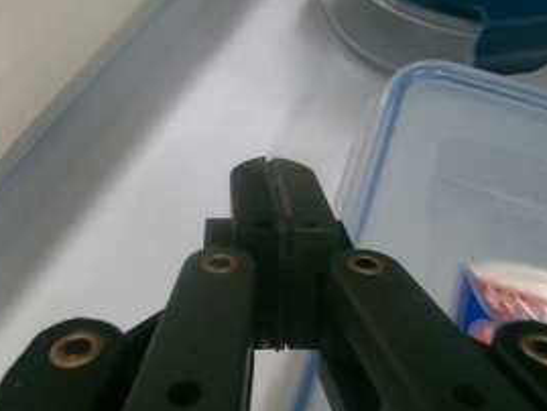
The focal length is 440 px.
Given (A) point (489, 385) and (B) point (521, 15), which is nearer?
(A) point (489, 385)

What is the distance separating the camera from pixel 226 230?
94 millimetres

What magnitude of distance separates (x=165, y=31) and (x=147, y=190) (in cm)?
9.8

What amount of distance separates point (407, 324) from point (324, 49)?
0.21 m

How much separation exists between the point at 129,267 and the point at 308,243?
131 mm

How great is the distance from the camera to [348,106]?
0.23 metres

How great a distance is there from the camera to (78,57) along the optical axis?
8.52 inches

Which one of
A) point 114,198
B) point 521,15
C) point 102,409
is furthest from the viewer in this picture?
point 114,198

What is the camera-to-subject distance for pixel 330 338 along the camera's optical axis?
0.08 meters

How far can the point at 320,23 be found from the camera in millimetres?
254

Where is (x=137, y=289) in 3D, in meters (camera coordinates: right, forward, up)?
(-0.061, 0.191, -0.037)

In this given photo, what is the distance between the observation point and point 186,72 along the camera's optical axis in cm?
23.6

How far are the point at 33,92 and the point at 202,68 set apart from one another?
0.09 metres

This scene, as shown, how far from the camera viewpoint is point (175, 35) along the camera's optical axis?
0.24m

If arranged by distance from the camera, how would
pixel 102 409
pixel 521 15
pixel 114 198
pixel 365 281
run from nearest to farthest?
pixel 102 409 < pixel 365 281 < pixel 521 15 < pixel 114 198

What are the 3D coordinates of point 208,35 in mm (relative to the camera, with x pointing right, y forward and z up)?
(-37, 246, 95)

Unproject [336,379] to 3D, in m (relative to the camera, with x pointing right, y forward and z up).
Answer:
(0.011, 0.078, -0.030)

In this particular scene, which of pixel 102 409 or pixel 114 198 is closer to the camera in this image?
pixel 102 409

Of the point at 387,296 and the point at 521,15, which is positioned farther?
the point at 521,15

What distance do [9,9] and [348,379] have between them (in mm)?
253

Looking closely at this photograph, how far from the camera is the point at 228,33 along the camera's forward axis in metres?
0.25

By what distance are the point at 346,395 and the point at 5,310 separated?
169 millimetres

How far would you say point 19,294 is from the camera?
0.19 m
